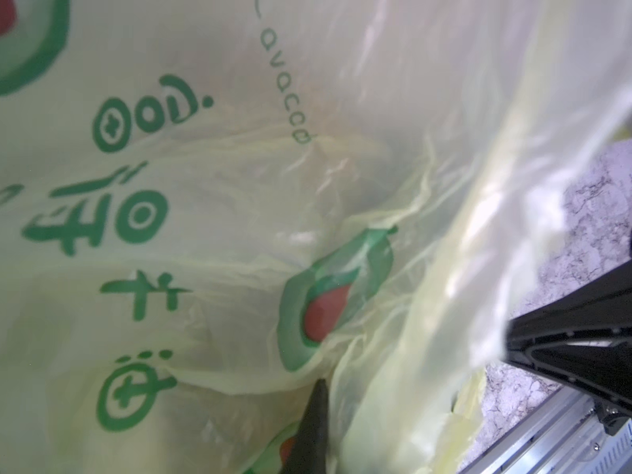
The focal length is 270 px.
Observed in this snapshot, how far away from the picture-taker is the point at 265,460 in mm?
132

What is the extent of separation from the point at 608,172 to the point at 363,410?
56.0cm

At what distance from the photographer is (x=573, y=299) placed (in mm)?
106

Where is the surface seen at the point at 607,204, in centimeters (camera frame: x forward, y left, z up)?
(38.1, -44.9, 4.7)

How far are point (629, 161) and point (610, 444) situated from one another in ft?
1.356

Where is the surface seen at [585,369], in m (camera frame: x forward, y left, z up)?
(0.111, -0.121, -0.056)

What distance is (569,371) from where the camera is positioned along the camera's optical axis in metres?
0.111

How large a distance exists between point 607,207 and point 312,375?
528 millimetres

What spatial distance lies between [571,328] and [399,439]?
86 millimetres

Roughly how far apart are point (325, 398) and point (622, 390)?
13.0 cm

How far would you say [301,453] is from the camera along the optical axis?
62 millimetres

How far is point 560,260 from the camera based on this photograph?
0.333 meters

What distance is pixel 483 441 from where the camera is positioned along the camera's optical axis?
269 mm

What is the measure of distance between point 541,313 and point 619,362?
1.64 inches

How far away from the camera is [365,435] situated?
6.9cm

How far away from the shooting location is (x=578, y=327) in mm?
102

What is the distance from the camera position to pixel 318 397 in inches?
3.20

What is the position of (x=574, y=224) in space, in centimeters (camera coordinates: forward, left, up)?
(35.0, -36.3, 1.7)
